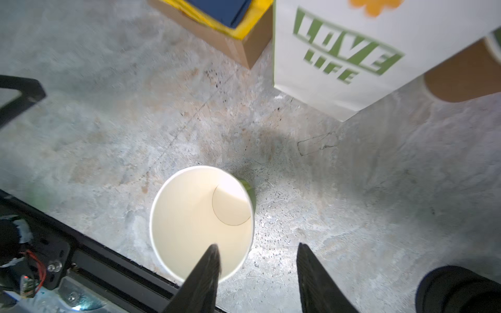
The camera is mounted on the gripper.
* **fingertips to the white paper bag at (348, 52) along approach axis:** 3in.
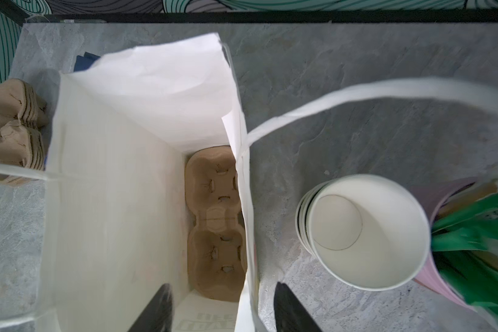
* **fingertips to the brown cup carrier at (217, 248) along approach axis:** 7in.
